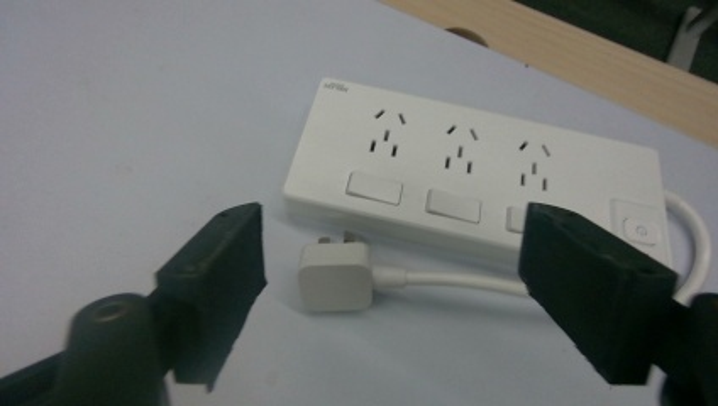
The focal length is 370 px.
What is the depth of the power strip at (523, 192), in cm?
20.7
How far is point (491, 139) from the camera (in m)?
0.220
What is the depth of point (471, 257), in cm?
21.0
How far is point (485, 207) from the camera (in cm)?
20.1
